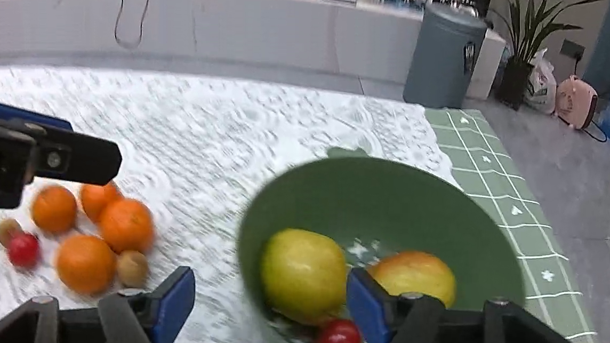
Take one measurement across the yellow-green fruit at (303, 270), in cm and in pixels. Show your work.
Actual size: about 6.3 cm
Edge pixels: (303, 230), (303, 323)
Apparent size = 323 - 230 = 93 px
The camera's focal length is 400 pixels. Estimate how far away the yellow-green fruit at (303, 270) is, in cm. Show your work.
Depth = focal length * actual size / apparent size = 400 * 6.3 / 93 = 27.1 cm
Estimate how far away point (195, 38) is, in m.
1.57
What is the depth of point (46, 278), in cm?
28.9
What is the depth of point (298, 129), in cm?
49.5
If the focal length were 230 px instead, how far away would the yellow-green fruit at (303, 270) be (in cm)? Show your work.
Depth = focal length * actual size / apparent size = 230 * 6.3 / 93 = 15.6 cm
